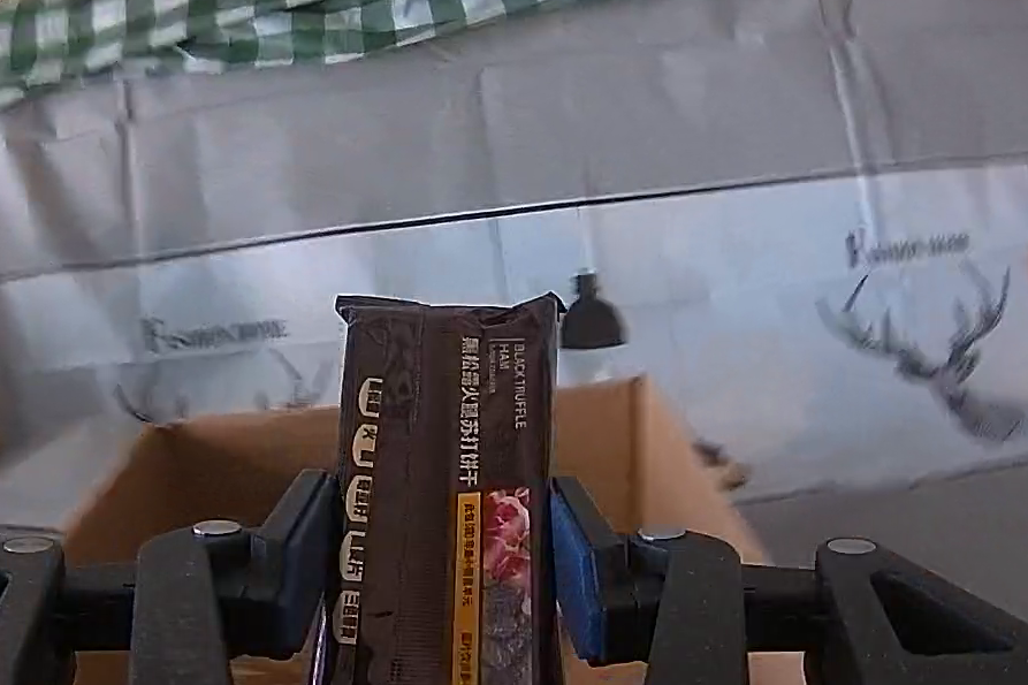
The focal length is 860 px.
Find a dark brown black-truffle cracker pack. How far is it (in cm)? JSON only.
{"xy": [439, 629], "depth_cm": 10.9}
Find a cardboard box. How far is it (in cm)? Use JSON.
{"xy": [618, 436], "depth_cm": 46.3}
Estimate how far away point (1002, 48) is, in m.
0.691
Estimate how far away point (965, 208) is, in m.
0.678
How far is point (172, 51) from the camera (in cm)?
71.5
